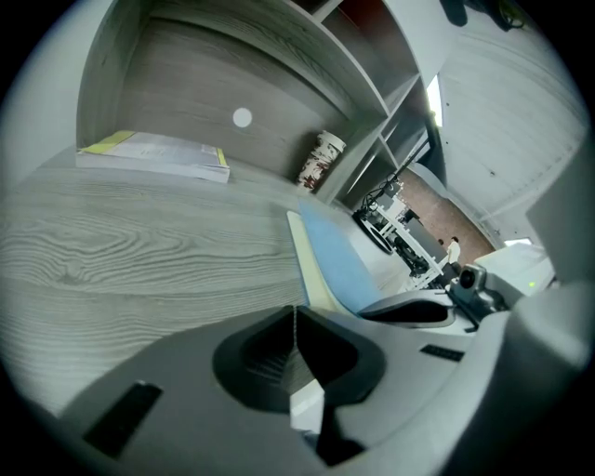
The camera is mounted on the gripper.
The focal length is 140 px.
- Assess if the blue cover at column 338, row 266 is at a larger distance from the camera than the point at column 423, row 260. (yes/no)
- no
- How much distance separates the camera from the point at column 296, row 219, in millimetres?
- 248 millimetres from the camera.
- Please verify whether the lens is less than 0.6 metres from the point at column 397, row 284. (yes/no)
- yes
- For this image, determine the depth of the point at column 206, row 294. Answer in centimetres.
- Close to 8.6 centimetres.
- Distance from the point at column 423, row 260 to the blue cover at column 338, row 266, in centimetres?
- Just about 371.6 centimetres.
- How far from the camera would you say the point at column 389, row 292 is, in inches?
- I'd estimate 9.2 inches.
